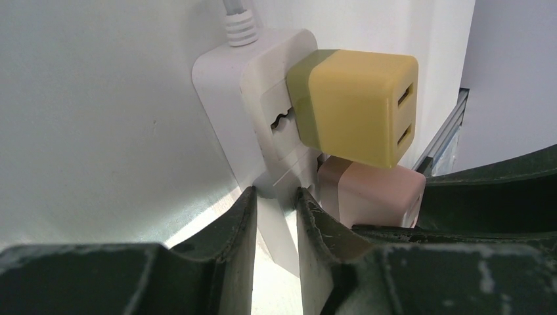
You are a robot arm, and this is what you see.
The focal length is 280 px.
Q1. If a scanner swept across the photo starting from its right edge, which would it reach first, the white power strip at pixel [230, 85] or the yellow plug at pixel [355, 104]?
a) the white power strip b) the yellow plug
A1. b

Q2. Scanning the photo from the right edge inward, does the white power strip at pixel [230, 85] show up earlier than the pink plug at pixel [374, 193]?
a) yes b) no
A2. b

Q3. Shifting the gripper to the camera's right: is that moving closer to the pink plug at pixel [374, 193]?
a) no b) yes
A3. b

